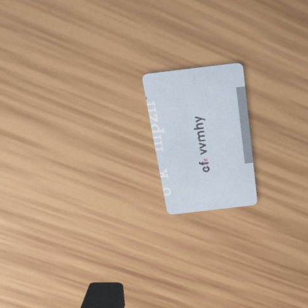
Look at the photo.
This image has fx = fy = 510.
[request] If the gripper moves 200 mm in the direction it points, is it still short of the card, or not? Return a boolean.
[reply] False
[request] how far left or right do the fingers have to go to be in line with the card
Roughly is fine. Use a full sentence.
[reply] For the fingers to line up with the card, the hand should shift 12 mm left.
